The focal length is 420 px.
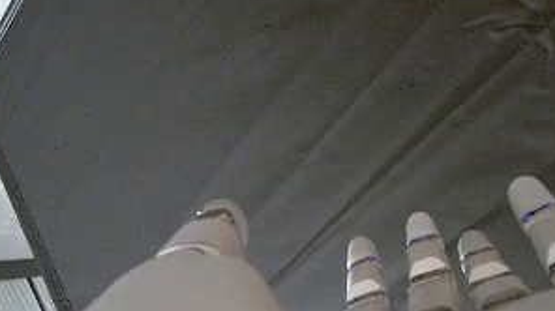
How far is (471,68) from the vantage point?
464 millimetres

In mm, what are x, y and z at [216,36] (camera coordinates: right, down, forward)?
(-86, -155, 651)

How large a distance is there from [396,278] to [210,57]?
0.398m

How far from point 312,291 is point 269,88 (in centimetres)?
25.7

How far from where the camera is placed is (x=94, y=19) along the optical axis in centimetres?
79.9

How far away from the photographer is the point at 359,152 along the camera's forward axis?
0.507m

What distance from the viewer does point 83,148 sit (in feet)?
2.479

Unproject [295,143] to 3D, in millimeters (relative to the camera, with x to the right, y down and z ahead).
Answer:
(26, -12, 552)

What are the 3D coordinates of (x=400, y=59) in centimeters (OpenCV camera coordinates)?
(14.8, -10.3, 50.5)

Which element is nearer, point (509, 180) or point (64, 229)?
point (509, 180)

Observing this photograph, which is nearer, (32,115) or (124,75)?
(124,75)

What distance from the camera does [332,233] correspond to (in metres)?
0.504

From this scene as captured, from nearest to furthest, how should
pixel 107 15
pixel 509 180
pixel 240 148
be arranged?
pixel 509 180 < pixel 240 148 < pixel 107 15

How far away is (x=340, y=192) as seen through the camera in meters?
0.509

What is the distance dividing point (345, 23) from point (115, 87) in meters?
0.408

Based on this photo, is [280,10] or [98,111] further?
[98,111]

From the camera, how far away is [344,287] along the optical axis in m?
0.484

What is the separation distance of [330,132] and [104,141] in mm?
409

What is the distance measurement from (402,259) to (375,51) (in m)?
0.234

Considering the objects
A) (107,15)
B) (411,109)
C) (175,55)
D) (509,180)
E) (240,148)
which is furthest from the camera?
(107,15)

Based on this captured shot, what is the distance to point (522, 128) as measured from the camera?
428mm

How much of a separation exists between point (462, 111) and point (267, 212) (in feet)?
0.870

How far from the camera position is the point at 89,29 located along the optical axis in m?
0.802
